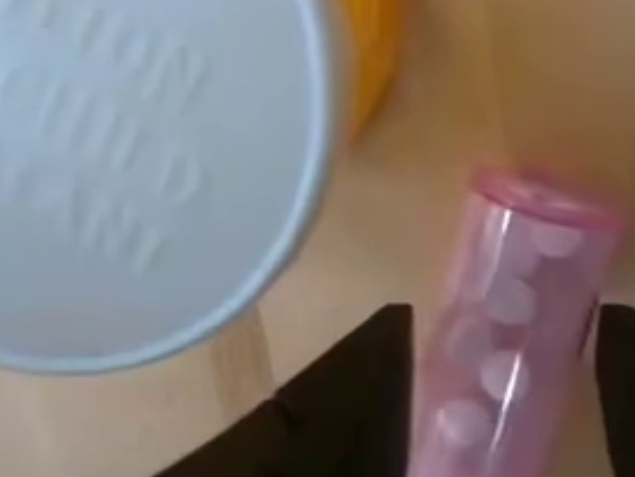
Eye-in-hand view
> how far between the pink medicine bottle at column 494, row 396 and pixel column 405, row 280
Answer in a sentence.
A string stretched from the pink medicine bottle at column 494, row 396 to pixel column 405, row 280 would measure 2.5 cm.
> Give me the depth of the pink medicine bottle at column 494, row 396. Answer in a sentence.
The pink medicine bottle at column 494, row 396 sits 10.3 cm from the camera.
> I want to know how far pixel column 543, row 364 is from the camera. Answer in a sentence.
The distance from the camera to pixel column 543, row 364 comes out to 10.2 cm.
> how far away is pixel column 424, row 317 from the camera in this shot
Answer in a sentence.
Measured from the camera, pixel column 424, row 317 is 12.1 cm away.
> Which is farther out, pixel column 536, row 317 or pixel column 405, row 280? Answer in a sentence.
Checking pixel column 536, row 317 against pixel column 405, row 280, the farther from the camera turns out to be pixel column 405, row 280.
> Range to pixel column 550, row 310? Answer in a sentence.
In this image, the depth of pixel column 550, row 310 is roughly 10.0 cm.
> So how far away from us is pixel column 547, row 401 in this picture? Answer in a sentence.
The distance from the camera to pixel column 547, row 401 is 10.3 cm.
